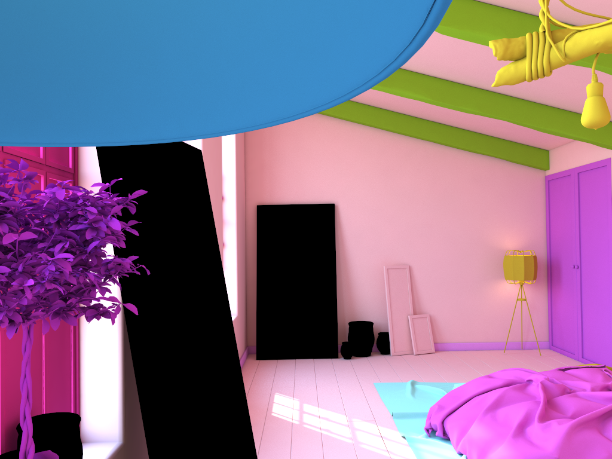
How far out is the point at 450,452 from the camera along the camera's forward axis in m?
4.04

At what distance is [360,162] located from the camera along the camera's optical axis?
790 centimetres

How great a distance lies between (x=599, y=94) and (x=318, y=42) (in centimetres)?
206

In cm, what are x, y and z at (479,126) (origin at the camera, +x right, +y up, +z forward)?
(244, 154, 747)

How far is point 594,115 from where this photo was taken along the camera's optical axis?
6.61 ft

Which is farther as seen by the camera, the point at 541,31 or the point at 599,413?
the point at 599,413

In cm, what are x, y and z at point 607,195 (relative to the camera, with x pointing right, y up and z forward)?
(361, 49, 635)

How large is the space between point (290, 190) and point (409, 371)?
308 centimetres

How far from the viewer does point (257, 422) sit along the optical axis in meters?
4.80

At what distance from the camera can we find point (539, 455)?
3303 mm

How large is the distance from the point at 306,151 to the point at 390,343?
3.05 m

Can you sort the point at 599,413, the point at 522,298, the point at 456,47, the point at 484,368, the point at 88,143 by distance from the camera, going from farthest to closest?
1. the point at 522,298
2. the point at 484,368
3. the point at 456,47
4. the point at 599,413
5. the point at 88,143

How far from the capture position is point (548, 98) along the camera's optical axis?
584 centimetres

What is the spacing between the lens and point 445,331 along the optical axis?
787cm

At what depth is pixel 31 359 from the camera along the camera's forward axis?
2.05m

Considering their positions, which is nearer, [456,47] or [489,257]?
[456,47]

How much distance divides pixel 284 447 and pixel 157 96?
13.5 feet

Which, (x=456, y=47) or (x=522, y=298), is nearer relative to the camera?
(x=456, y=47)

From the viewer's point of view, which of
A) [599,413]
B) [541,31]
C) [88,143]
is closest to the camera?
[88,143]

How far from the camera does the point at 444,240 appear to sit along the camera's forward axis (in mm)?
7891

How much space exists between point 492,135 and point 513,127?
62 centimetres

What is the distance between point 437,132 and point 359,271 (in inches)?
92.3

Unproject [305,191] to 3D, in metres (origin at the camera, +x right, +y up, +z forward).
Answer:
(0.00, 0.66, 7.89)
